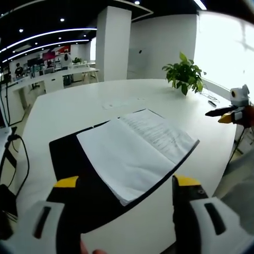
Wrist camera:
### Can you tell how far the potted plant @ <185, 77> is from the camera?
~0.777 m

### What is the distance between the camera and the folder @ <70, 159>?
~0.287 m

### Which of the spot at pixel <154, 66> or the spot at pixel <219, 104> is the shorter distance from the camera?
the spot at pixel <219, 104>

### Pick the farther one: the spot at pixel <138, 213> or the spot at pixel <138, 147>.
the spot at pixel <138, 147>

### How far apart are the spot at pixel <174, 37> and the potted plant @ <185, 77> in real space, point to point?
~2.222 m

